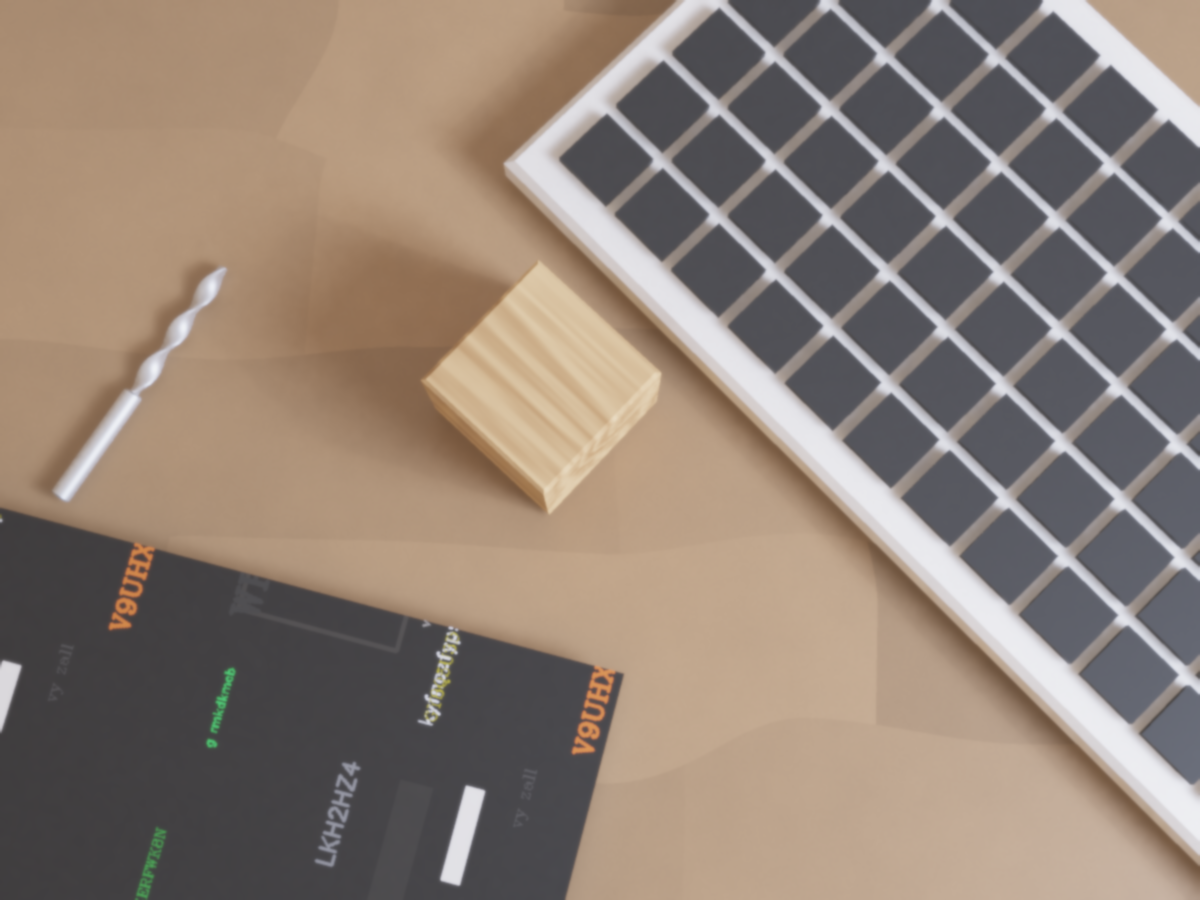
> depth from camera for the cube at pixel (x=543, y=386)
Give it in millimeters. Use a full sentence.
The depth of the cube at pixel (x=543, y=386) is 406 millimetres.
> I'm wondering how far the cube at pixel (x=543, y=386) is from point (x=633, y=213). Give it in millimeters. Use a full sentence.
The vector from point (x=633, y=213) to the cube at pixel (x=543, y=386) has a length of 54 millimetres.
> I'd like the distance from the camera to point (x=305, y=657). Give it in millimeters. Use a full sentence.
The distance from the camera to point (x=305, y=657) is 425 millimetres.
